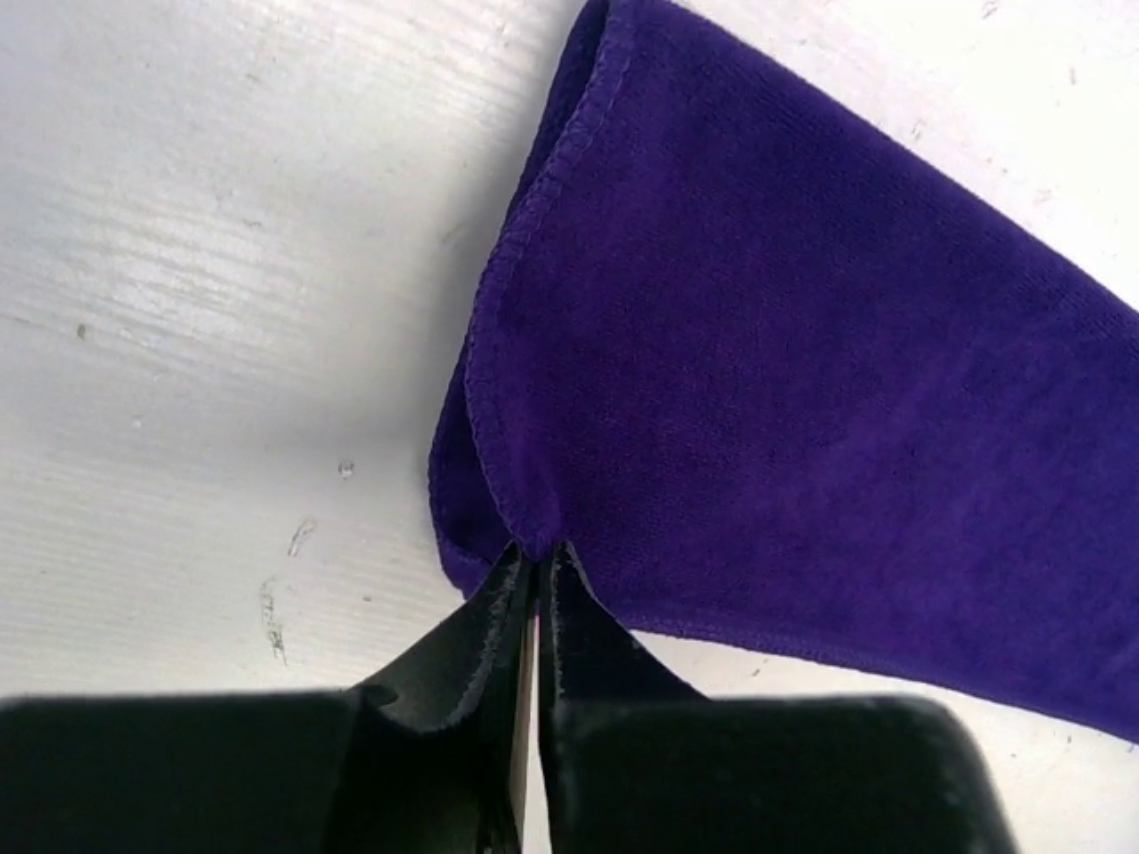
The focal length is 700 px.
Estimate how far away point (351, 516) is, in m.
0.18
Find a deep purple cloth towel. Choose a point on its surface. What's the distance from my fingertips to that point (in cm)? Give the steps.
Where the fingertips would meet: pixel (542, 547), depth: about 14.8 cm
Deep purple cloth towel: pixel (821, 413), depth: about 19.5 cm
Ahead = object depth - fingertip depth = 19.5 - 14.8 = 4.7 cm
Right of the fingertips: about 7.6 cm
Down from the fingertips: about -3.0 cm
Total distance = sqrt(ahead^2 + right^2 + down^2) = sqrt(4.7^2 + 7.6^2 + (-3.0)^2) = 9.4 cm
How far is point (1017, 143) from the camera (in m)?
0.18
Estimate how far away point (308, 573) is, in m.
0.18
